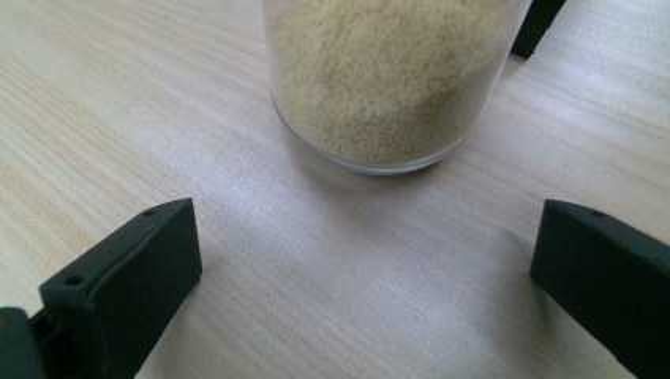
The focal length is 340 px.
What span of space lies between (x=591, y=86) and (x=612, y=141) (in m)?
0.028

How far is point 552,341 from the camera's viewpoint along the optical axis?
9.9cm

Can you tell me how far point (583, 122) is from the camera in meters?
0.135

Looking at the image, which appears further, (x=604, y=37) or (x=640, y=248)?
(x=604, y=37)

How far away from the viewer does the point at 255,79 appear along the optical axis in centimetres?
14.6

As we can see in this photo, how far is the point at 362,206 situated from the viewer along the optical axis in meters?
0.118

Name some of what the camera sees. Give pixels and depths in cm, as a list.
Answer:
- yellow-grain jar (391,81): 8.8 cm

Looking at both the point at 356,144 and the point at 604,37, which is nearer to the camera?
the point at 356,144

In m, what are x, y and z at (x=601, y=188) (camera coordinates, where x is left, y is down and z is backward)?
(-0.095, 0.000, -0.121)

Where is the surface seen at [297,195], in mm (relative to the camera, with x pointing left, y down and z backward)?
(13, 2, -120)

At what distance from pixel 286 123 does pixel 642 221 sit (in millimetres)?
125

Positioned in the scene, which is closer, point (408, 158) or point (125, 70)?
point (408, 158)

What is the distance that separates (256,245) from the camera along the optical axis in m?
0.112

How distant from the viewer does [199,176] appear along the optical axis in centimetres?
12.4

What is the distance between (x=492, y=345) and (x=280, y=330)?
6.1cm

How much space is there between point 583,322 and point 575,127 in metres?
0.090

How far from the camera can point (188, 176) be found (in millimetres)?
124

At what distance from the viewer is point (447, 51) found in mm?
85
